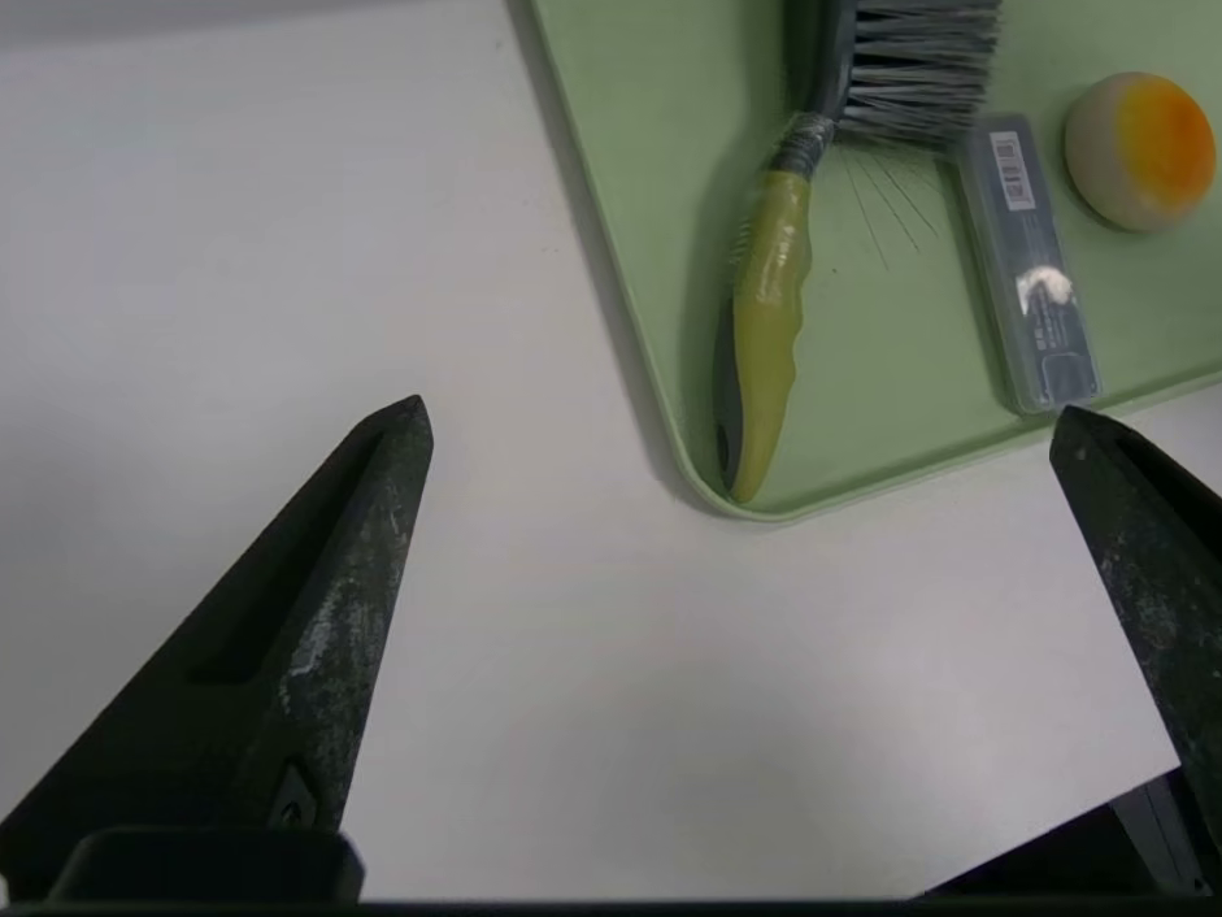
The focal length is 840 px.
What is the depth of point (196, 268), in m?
0.28
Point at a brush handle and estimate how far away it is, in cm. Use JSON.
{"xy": [775, 250], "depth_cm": 29.2}
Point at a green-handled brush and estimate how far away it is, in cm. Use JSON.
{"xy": [891, 42], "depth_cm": 30.9}
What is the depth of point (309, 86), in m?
0.29
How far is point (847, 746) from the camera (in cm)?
30.1
